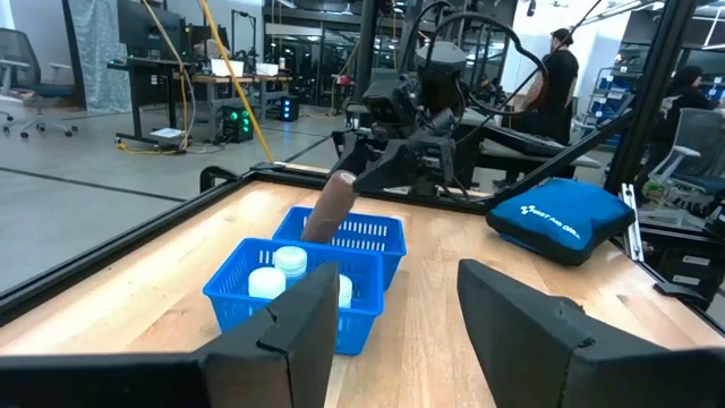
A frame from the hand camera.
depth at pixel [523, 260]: 566 mm
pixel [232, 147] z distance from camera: 4389 mm
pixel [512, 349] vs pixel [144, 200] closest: pixel [512, 349]
